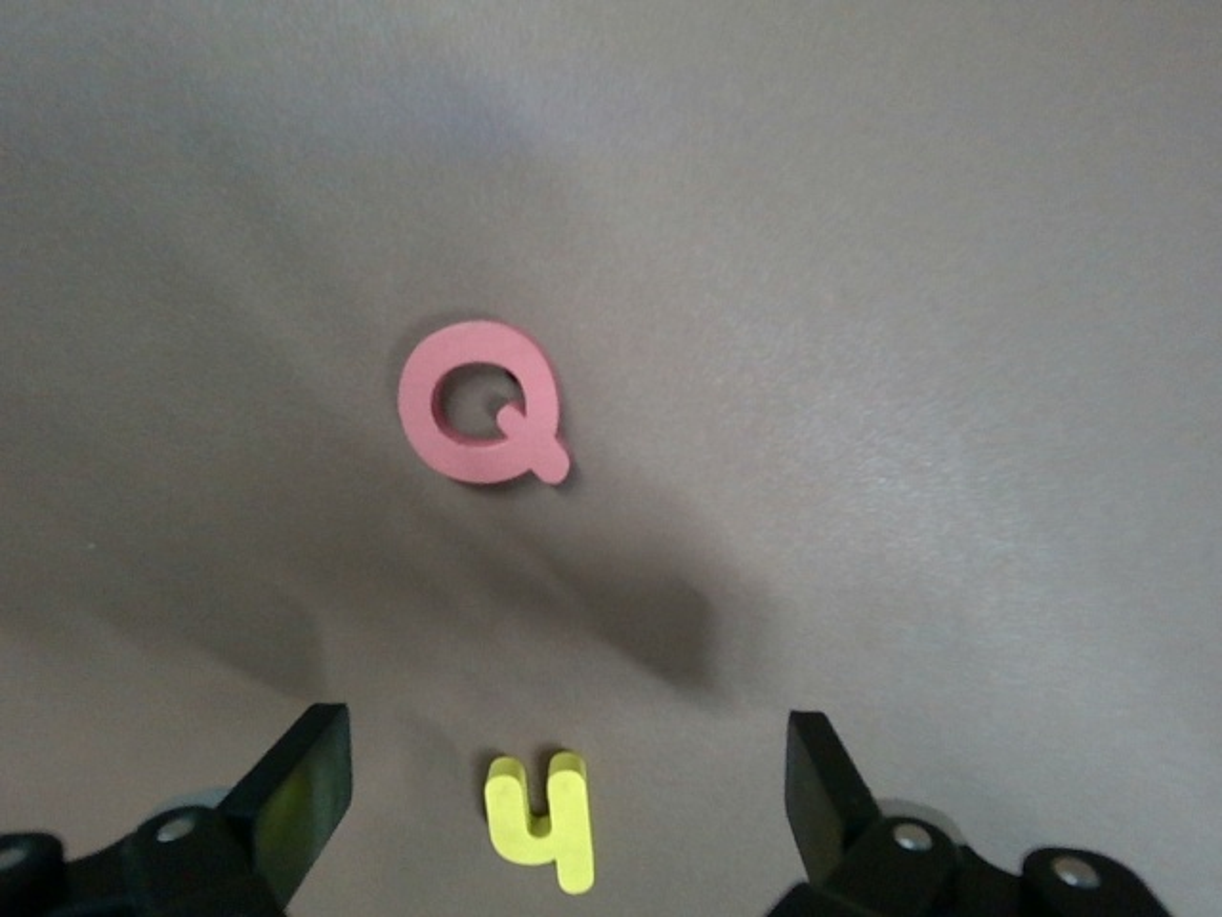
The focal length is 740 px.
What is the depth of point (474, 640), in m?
0.17
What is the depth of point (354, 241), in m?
0.15
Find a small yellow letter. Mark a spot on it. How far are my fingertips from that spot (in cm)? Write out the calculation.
Where the fingertips would meet: at (570, 746), depth ≈ 16.4 cm
Small yellow letter: at (527, 839), depth ≈ 17.0 cm
Ahead = object depth − fingertip depth = 17.0 − 16.4 = 0.6 cm
Right of the fingertips ≈ -1.0 cm
Down from the fingertips ≈ 2.4 cm
Distance = √(ahead² + right² + down²) = √(0.6² + (-1.0)² + 2.4²) = 2.7 cm
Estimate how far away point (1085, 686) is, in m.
0.18
